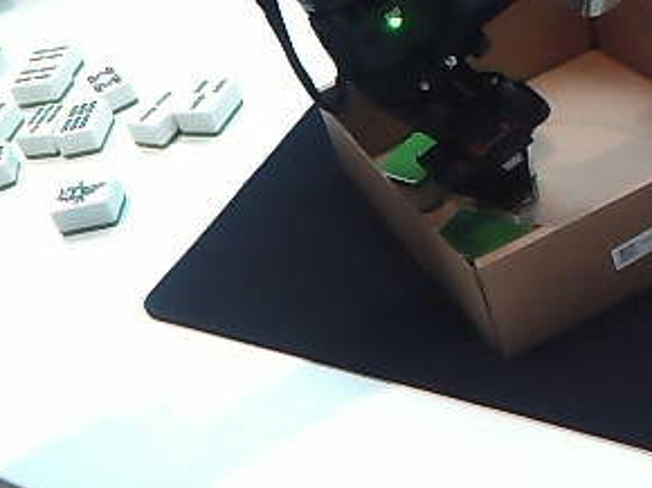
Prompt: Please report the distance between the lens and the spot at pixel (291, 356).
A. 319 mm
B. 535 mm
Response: B

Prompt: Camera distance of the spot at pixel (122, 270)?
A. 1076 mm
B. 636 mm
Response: B

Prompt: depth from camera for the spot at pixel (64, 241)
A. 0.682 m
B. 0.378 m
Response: A

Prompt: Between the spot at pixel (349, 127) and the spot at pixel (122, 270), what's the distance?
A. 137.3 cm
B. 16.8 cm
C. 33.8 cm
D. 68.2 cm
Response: B

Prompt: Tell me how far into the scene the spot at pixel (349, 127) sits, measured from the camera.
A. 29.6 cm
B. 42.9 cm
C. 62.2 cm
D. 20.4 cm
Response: C

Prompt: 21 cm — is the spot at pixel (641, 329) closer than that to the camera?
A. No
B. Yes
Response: A

